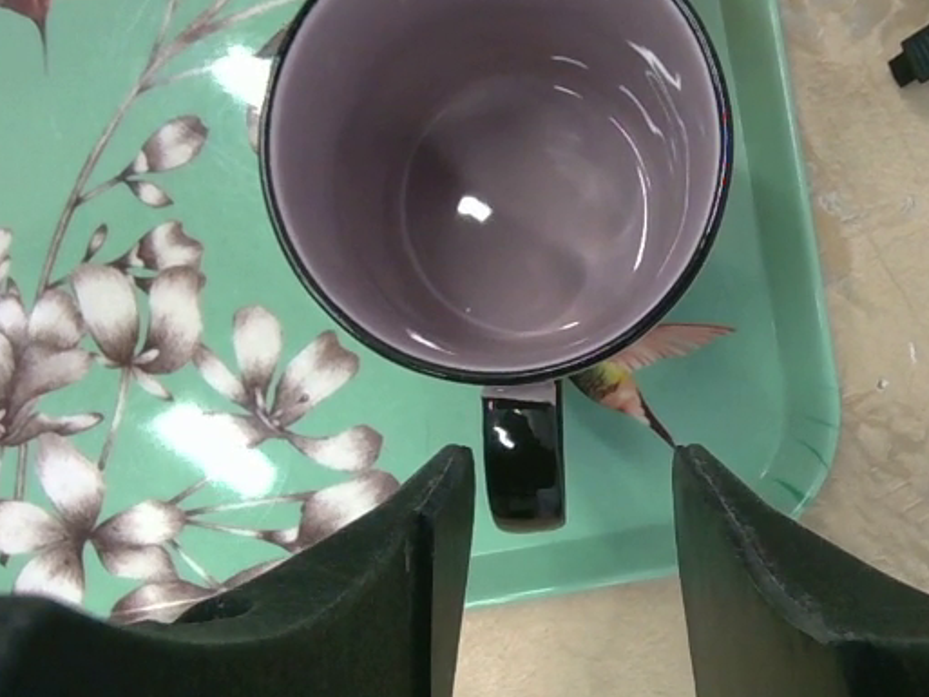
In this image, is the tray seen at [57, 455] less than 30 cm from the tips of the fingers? Yes.
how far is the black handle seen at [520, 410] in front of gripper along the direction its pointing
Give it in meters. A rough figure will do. Approximately 0.01 m.
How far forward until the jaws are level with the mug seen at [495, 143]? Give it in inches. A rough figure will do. Approximately 3 in.
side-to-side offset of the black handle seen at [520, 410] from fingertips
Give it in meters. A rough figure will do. Left: 0.01 m.
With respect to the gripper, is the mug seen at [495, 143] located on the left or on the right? Left.
